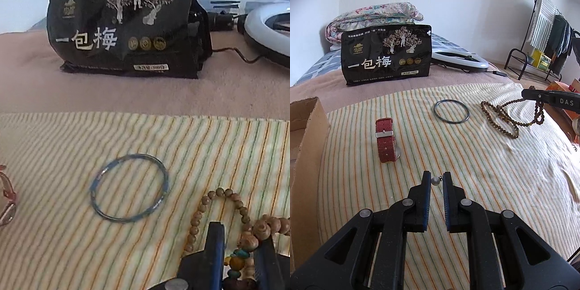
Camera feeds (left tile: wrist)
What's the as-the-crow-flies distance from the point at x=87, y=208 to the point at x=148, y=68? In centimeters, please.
About 19.1cm.

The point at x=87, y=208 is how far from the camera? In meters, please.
About 0.244m.

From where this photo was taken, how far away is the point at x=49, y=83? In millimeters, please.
About 428mm.

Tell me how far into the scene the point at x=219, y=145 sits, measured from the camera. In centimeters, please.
About 25.0cm.

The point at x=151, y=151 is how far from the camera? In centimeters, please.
About 26.7cm.

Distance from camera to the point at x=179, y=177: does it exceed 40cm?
No.

